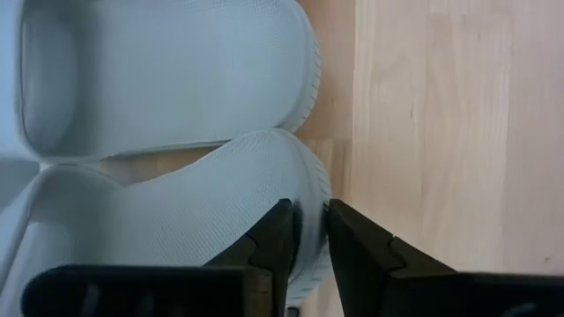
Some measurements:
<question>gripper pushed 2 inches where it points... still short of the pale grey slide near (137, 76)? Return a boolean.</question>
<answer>True</answer>
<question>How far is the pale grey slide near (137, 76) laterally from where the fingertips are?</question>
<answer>Approximately 9.7 centimetres left.</answer>
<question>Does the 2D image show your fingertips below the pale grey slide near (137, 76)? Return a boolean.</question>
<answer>True.</answer>
